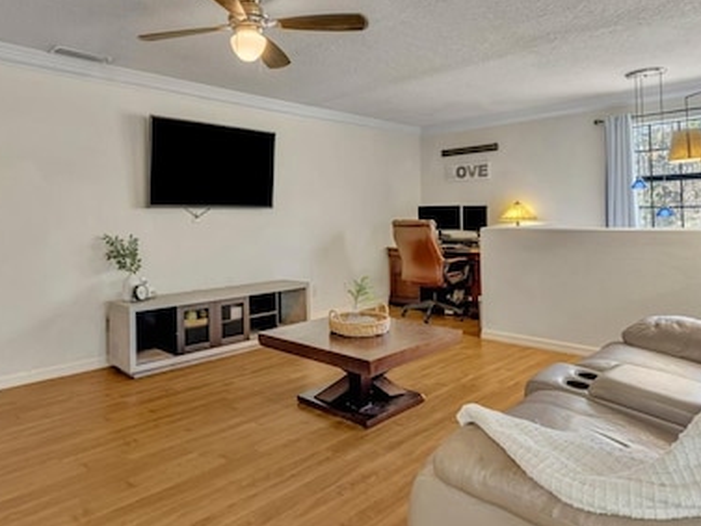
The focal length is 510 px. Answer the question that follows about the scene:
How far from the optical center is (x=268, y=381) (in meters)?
3.57

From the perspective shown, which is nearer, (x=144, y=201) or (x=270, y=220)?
(x=144, y=201)

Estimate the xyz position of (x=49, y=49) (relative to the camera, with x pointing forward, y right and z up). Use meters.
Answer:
(3.20, -2.08, 1.48)

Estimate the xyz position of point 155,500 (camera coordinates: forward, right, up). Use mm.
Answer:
(2073, -803, -959)

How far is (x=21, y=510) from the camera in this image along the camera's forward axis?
77.6 inches

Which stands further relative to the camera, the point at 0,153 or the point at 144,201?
the point at 144,201

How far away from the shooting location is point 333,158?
5.71 meters

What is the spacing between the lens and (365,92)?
188 inches

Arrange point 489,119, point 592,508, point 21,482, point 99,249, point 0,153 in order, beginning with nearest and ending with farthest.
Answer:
point 592,508 < point 21,482 < point 0,153 < point 99,249 < point 489,119

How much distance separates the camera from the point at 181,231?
14.0 feet

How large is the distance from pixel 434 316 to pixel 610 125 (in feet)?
8.83

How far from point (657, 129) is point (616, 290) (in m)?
2.28

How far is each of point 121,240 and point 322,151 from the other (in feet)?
8.22

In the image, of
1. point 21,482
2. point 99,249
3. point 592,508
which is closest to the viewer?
point 592,508

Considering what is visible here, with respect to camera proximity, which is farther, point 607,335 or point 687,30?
point 607,335

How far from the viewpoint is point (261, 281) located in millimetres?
4950

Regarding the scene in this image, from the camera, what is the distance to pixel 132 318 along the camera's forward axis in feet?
11.7

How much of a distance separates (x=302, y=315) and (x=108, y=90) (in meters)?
2.56

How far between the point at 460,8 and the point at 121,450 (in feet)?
9.92

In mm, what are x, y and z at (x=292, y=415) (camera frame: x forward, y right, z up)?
(2980, -348, -865)

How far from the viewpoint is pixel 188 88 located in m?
4.16

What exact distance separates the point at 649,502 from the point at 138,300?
3.57m

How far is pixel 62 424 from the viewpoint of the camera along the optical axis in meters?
2.76
